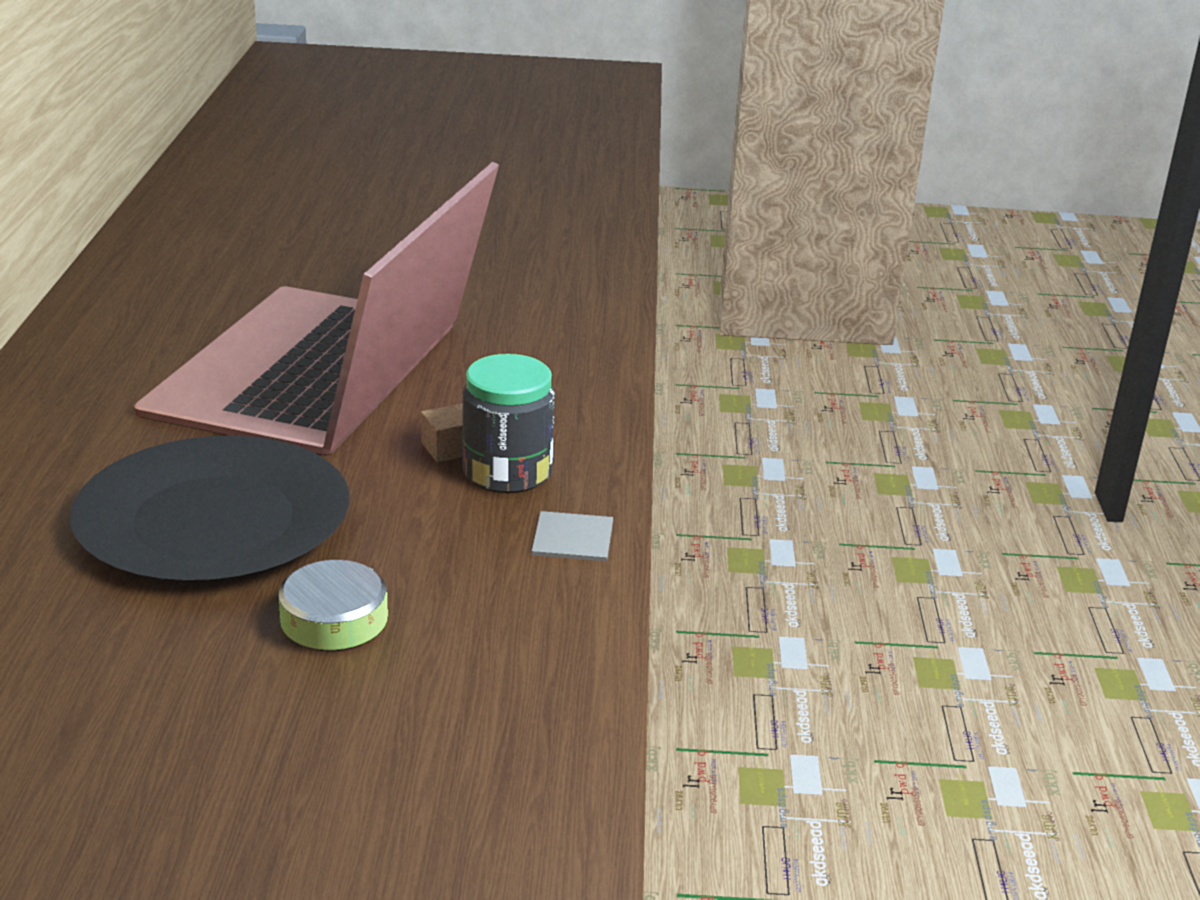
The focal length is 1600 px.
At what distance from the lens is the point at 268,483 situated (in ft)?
4.813

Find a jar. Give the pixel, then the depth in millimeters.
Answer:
(508, 423), 1435 millimeters

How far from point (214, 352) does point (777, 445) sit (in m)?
1.795

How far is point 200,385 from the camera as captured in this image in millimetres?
1609

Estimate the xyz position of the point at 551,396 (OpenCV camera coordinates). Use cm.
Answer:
(-4.4, -4.9, 145.9)

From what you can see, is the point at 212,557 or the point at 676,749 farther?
the point at 676,749

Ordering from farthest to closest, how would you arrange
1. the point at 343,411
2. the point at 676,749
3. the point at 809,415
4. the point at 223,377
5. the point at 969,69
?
the point at 969,69 → the point at 809,415 → the point at 676,749 → the point at 223,377 → the point at 343,411

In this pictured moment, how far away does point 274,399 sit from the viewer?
1.591m

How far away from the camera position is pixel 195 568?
133.1cm

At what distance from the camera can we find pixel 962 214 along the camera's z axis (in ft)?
14.698

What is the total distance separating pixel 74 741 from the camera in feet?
3.794

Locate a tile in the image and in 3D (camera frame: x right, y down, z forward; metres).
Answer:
(573, 536), at (-0.023, 0.076, 1.412)

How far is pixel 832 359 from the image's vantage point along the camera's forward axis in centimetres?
365.0

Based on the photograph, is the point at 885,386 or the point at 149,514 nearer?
the point at 149,514

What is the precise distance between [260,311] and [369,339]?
326 millimetres

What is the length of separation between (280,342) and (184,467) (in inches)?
10.39

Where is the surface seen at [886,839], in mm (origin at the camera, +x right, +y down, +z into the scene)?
(412, 561, 2305)

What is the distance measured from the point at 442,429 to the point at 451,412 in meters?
0.033

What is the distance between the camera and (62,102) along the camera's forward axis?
5.984ft
